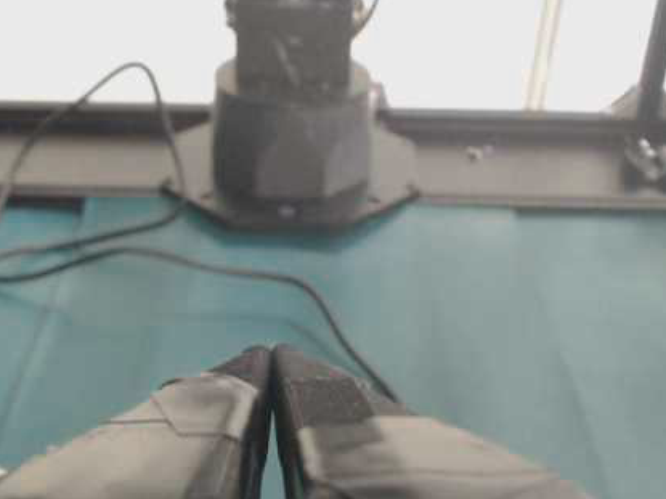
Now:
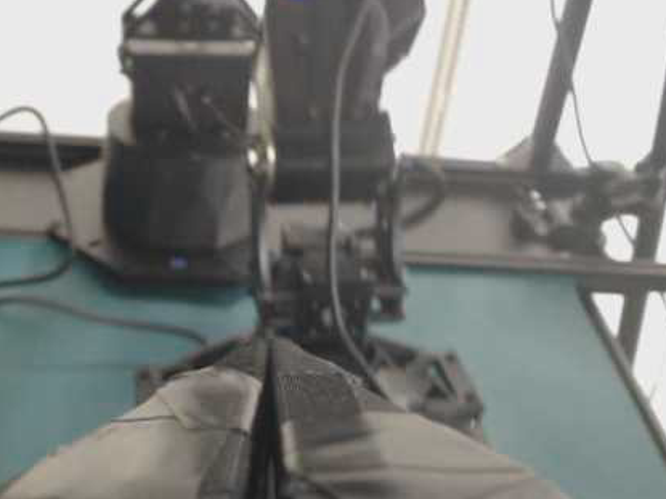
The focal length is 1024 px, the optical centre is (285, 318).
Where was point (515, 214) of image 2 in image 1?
[625, 161]
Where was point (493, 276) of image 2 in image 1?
[603, 219]
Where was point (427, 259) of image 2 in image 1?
[536, 203]
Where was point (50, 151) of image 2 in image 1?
[158, 117]
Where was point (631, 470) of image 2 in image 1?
out of view
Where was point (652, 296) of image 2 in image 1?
out of view
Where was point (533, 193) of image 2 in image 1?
[642, 141]
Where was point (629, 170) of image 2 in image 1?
out of view
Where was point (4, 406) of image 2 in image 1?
[123, 345]
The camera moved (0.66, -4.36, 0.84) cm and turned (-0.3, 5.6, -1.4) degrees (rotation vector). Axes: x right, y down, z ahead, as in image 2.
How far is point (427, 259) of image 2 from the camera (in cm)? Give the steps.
Match in image 1: (536, 203)
Lens distortion: small
With the camera's turn undone = (536, 203) rotated by (0.3, -5.6, 1.4) degrees = (435, 205)
Shift in y = 205 - 259 = -54 px
Pixels from centre = 205 - 318 = -113 px
Depth = (focal length × move down - pixels from centre × move ahead) / shift = (1024 × (-4.36) - (-113) × 0.84) / (-54) = (-4464.64 - (-94.92)) / (-54) = -4369.72 / (-54) = 80.9 cm
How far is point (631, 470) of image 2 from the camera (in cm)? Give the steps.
Match in image 1: out of view, so can't triangulate
Estimated depth ≈ 62.6 cm
